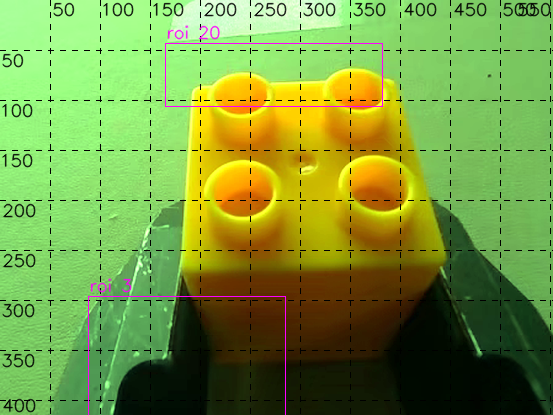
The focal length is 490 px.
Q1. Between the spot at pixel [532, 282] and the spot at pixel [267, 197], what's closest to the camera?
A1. spot at pixel [267, 197]

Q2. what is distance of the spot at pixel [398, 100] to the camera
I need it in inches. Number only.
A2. 3.2

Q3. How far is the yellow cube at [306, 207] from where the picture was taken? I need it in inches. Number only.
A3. 2.7

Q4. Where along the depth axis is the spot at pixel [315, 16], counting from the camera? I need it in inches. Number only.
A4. 6.3

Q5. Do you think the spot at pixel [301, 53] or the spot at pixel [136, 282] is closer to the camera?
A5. spot at pixel [136, 282]

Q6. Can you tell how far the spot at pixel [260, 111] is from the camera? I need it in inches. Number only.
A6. 2.8

